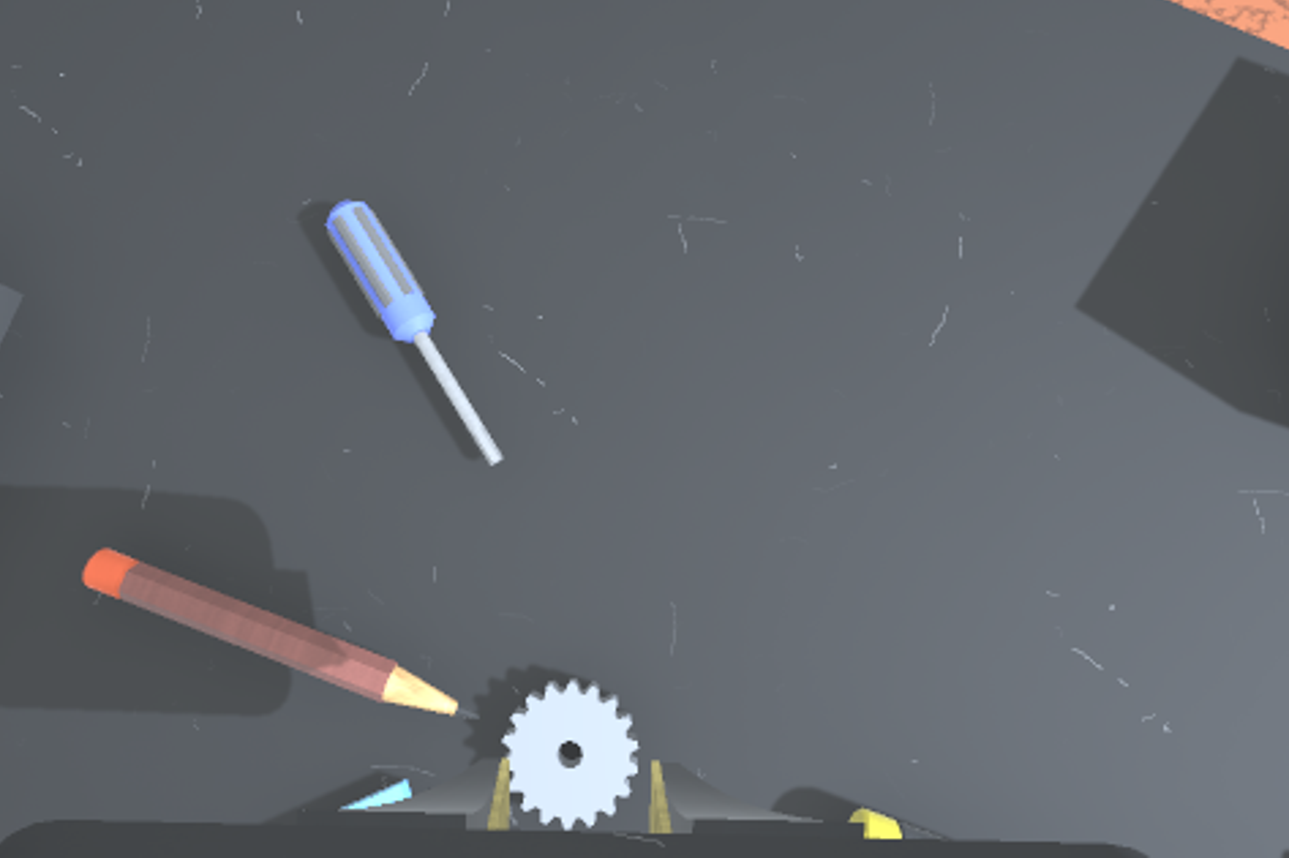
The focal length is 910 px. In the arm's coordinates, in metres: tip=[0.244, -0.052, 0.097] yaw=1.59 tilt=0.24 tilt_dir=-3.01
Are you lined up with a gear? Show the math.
Gear: pixel (560, 774)
Where the gripper would land: (589, 729)
Gap right in the picture ≈ -0.006 m
Gap up in the picture ≈ -0.011 m
Picture right, in the arm's axes = (cos(yaw), sin(yaw)) = (cos(1.59), sin(1.59)) = (-0.019, 1.000)
Picture up, in the arm's axes = (-sin(yaw), cos(yaw)) = (-1.000, -0.019)
Move = gap right · picture right + gap up · picture up = -0.006 · (-0.019, 1.000) + (-0.011) · (-1.000, -0.019) = (0.011, -0.006) m
Target = tip + move = (0.244, -0.052) + (0.011, -0.006) = (0.255, -0.058) m
Distance to move = √(0.011² + (-0.006)²) = 0.013 m
Lined up (within 0.02 m)? 0.013 < 0.02, so yes
